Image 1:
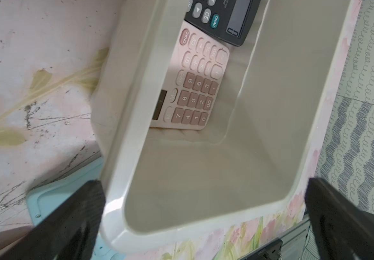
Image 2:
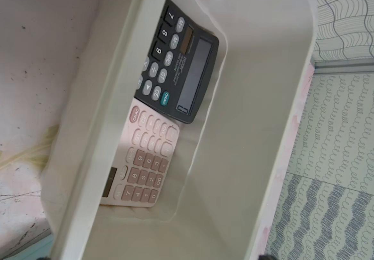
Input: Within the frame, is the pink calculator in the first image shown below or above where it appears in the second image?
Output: above
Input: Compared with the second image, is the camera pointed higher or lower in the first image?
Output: lower
